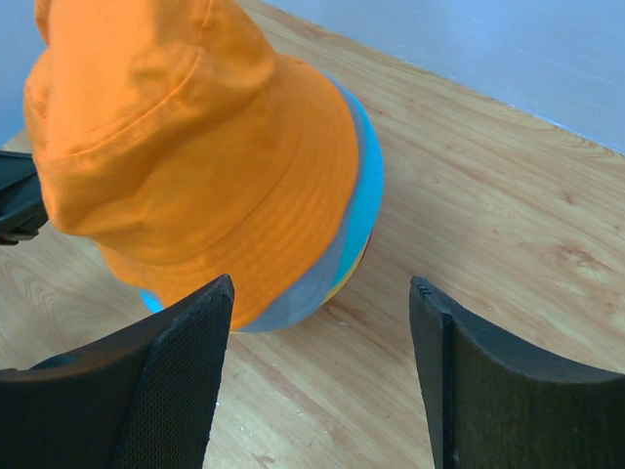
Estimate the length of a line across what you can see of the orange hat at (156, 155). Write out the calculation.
Physical size ≈ 13.6 cm
Edges: (90, 237), (259, 29)
Apparent size = √((259 - 90)² + (237 - 29)²) = 268 px
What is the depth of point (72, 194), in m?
0.191
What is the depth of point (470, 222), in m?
0.476
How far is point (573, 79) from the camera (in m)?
0.456
